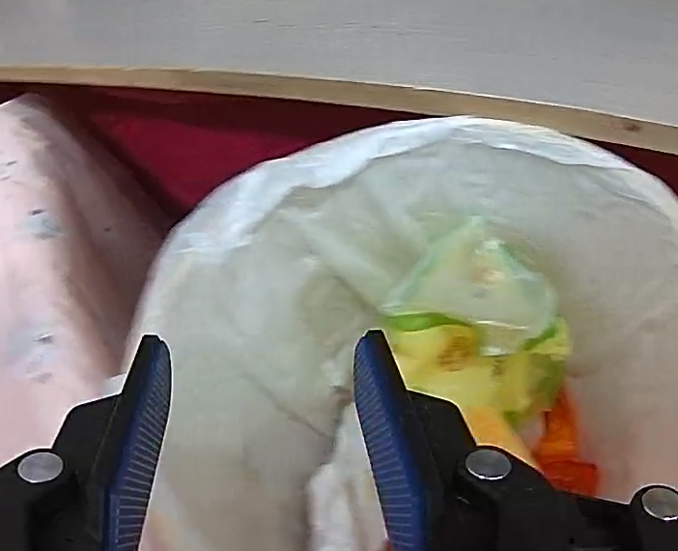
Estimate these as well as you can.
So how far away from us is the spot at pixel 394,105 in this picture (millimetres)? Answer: About 314 millimetres.
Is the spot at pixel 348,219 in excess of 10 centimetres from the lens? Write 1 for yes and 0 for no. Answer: 1
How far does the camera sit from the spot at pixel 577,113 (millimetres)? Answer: About 268 millimetres.
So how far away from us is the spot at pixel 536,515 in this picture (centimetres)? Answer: About 7.3 centimetres.
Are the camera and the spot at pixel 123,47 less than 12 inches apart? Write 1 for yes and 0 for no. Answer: 0
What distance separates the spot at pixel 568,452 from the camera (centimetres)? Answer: About 34.6 centimetres.
